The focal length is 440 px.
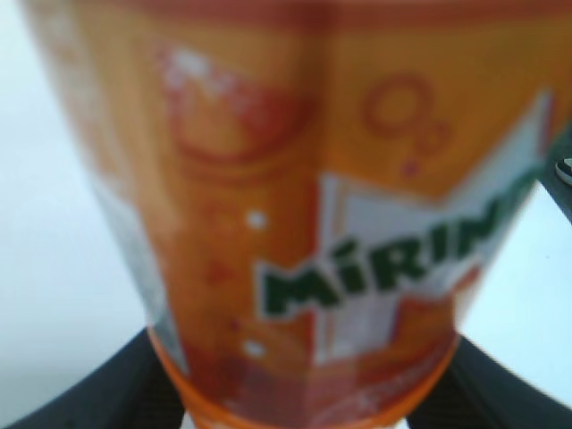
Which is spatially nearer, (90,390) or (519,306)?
(90,390)

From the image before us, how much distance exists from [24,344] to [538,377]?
7.72 inches

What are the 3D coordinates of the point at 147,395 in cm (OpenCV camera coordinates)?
(-2.4, 3.3, 7.5)

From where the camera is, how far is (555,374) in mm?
181

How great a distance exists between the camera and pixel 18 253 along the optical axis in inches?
6.89

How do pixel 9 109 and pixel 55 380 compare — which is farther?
pixel 9 109

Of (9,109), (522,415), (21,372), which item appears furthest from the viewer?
(9,109)

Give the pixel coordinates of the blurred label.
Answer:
(304,206)

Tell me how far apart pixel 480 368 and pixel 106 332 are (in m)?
0.131

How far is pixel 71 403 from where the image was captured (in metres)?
0.072

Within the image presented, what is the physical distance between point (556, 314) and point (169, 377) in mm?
189

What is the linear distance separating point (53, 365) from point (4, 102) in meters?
0.144

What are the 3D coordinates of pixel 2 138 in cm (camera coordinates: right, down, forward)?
(-13.6, -3.0, 21.0)

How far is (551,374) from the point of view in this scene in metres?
0.181

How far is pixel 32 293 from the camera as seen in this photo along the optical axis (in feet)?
0.545

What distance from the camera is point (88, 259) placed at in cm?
17.9

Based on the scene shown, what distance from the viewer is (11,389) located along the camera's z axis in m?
0.144

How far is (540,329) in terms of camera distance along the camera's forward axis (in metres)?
0.194
